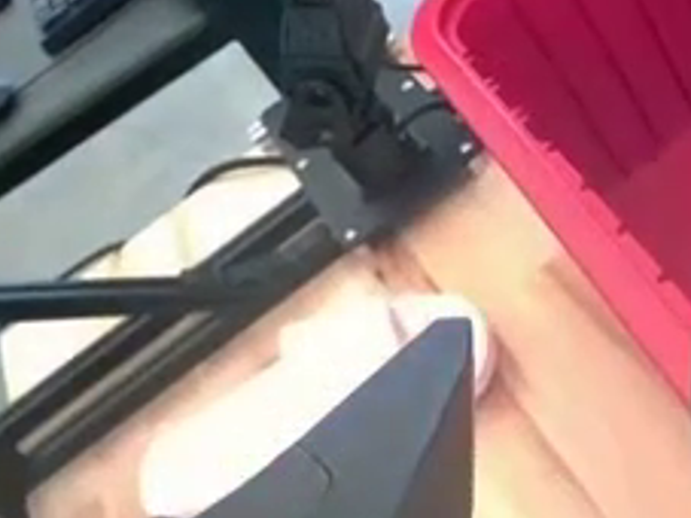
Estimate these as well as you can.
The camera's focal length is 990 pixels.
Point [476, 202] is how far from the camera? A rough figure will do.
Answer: roughly 721 mm
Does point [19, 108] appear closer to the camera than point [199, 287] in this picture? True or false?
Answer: false
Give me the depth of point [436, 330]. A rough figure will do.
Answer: roughly 104 mm
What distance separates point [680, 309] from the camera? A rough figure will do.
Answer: roughly 351 mm
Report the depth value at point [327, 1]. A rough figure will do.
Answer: roughly 629 mm
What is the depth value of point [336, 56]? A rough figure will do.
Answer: roughly 658 mm
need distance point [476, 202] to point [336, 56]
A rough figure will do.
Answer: roughly 152 mm
